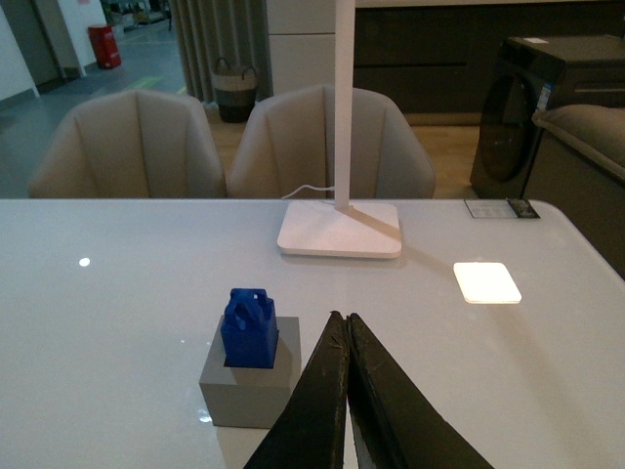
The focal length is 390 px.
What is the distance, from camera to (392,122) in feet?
2.992

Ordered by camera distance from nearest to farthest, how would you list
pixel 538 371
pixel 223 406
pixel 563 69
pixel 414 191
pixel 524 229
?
pixel 223 406
pixel 538 371
pixel 524 229
pixel 414 191
pixel 563 69

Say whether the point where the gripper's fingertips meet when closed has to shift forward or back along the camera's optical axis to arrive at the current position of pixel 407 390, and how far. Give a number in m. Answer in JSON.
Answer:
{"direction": "back", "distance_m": 0.028}

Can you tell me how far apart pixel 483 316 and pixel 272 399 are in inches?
13.16

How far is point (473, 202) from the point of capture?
825mm

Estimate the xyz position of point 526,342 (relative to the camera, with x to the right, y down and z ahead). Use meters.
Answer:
(0.282, 0.136, 0.509)

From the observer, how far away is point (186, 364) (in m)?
0.479

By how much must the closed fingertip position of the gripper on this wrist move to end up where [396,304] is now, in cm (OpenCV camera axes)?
(11.6, 7.4, 47.3)

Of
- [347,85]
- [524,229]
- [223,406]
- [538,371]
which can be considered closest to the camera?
[223,406]

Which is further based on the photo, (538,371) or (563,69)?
(563,69)

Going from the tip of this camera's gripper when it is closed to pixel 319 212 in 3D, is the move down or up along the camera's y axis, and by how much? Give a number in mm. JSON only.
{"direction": "up", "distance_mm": 73}

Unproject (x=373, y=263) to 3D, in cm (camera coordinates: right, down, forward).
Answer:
(10.3, 4.1, 65.8)

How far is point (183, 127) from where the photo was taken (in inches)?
37.50

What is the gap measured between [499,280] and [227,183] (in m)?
0.613

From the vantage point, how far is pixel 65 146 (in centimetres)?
92.1

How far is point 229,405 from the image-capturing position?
384 mm

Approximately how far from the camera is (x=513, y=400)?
44.0 centimetres

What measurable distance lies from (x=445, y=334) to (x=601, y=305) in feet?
0.818

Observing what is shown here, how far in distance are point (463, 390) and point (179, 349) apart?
0.353 meters

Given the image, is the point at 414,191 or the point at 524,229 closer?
the point at 524,229

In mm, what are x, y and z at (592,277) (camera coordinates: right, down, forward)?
(449, 61, 618)

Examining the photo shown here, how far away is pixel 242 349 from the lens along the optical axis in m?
0.364

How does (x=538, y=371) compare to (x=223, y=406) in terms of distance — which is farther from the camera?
(x=538, y=371)

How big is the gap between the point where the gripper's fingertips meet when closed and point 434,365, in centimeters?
42.8

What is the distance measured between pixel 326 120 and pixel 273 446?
3.117ft

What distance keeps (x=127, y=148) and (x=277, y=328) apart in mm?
788

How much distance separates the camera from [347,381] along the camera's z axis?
8.3cm
